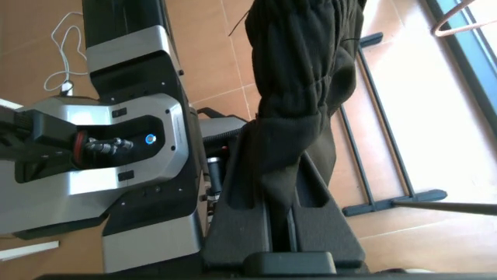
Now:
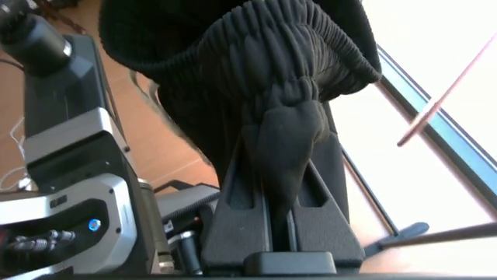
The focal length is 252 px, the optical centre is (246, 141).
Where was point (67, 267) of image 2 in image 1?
[129, 171]
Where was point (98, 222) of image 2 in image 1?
[153, 137]
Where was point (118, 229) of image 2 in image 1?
[173, 147]
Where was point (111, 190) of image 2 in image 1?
[167, 111]
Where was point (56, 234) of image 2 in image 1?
[119, 142]
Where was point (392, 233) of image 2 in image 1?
[407, 194]
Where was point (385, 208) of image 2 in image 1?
[407, 170]
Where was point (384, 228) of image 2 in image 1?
[401, 187]
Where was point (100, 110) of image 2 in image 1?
[159, 28]
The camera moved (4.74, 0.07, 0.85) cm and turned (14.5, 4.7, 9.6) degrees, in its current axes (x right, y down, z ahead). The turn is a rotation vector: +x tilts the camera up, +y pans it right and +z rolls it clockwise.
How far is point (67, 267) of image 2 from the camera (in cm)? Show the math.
In image 1: (129, 171)
Lens distortion: small
With the camera's turn undone = (129, 171) rotated by (-14.5, -4.7, -9.6) degrees = (106, 266)
Shift in x = 106 - 67 = 39 px
Pixels from centre = 106 - 246 = -140 px
Depth = (focal length × move right - pixels from centre × move ahead) / shift = (252 × 4.74 - (-140) × 0.85) / 39 = (1194.48 - (-119)) / 39 = 1313.48 / 39 = 33.7 cm
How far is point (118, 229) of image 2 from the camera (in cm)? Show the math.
In image 1: (173, 147)
Lens distortion: small
With the camera's turn undone = (173, 147) rotated by (-14.5, -4.7, -9.6) degrees = (154, 229)
Shift in x = 154 - 118 = 36 px
Pixels from centre = 154 - 246 = -92 px
Depth = (focal length × move right - pixels from centre × move ahead) / shift = (252 × 4.74 - (-92) × 0.85) / 36 = (1194.48 - (-78.2)) / 36 = 1272.68 / 36 = 35.4 cm
